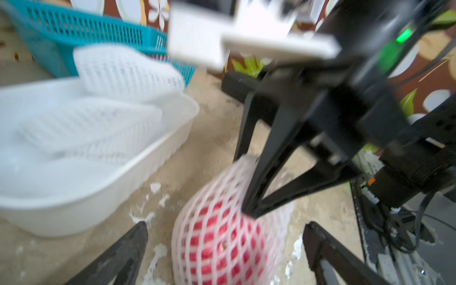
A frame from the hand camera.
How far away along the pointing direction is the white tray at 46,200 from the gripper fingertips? Approx. 1.3 cm.
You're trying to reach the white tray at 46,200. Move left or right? Pretty sure it's left.
